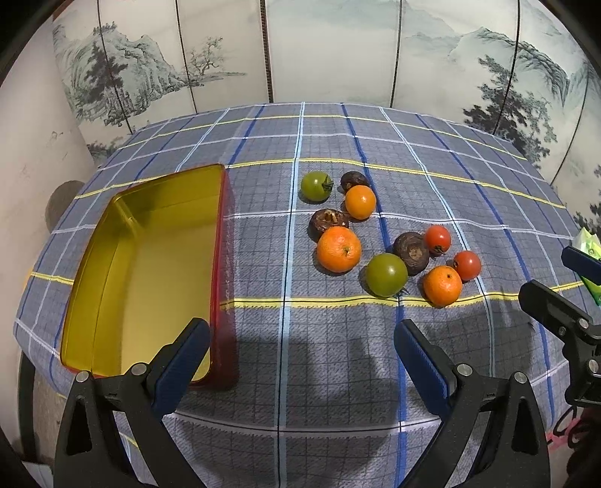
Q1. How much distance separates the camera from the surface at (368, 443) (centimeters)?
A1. 12.0 cm.

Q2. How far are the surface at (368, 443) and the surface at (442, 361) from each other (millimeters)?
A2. The distance is about 112 mm.

